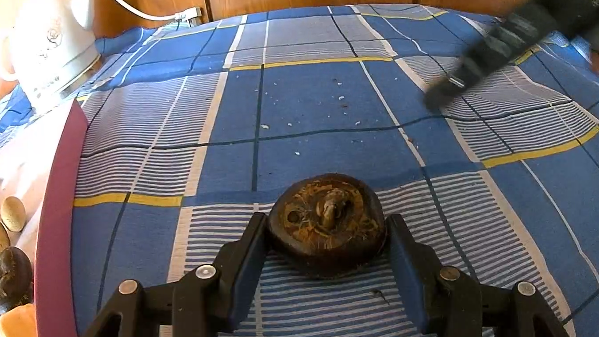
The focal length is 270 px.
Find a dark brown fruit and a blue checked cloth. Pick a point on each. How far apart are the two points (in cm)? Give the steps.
Dark brown fruit: pixel (325, 222), depth ~ 9.9 cm
Blue checked cloth: pixel (537, 180), depth ~ 13.8 cm
Difference in the image plane ~ 13.9 cm
Depth difference = 13.8 - 9.9 = 3.9 cm
Total distance = sqrt(difference in the image plane**2 + depth difference**2) = sqrt(13.9**2 + 3.9**2) = 14.4 cm
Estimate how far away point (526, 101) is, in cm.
21.3
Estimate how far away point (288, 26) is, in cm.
33.5
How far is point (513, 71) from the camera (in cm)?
26.2
